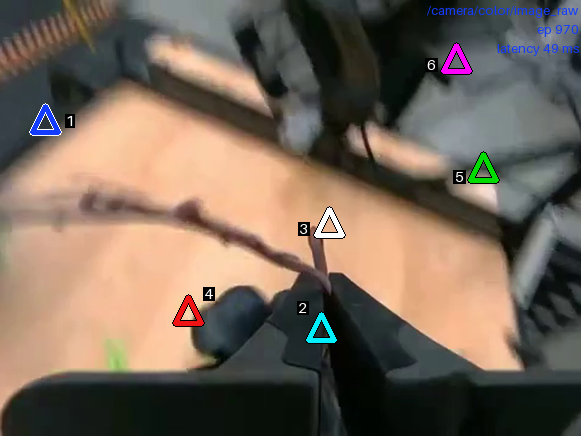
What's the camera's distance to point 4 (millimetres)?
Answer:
443
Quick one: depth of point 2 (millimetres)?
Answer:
72
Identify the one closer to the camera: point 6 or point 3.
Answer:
point 3
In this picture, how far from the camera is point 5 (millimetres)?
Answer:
607
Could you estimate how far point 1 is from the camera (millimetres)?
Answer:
542
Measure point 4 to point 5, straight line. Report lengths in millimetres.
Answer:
482
